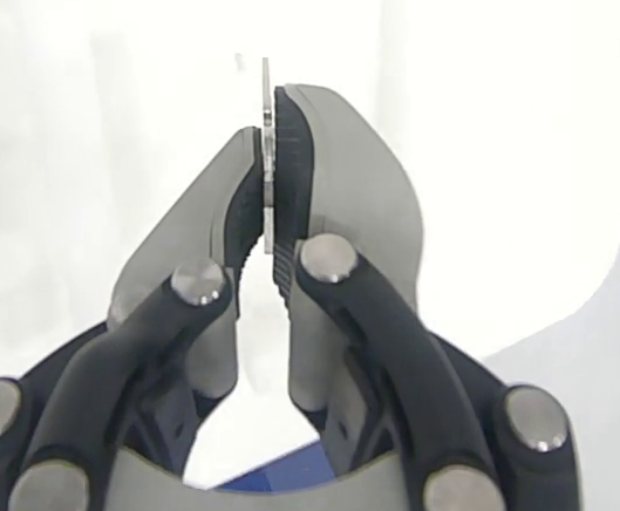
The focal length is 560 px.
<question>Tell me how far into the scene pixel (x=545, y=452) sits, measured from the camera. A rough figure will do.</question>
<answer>Around 3 inches.</answer>
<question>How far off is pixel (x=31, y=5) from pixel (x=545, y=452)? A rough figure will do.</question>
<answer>Around 6 inches.</answer>
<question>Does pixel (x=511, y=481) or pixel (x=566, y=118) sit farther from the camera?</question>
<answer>Pixel (x=566, y=118).</answer>
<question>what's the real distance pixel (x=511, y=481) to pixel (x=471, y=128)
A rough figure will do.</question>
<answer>Around 10 inches.</answer>
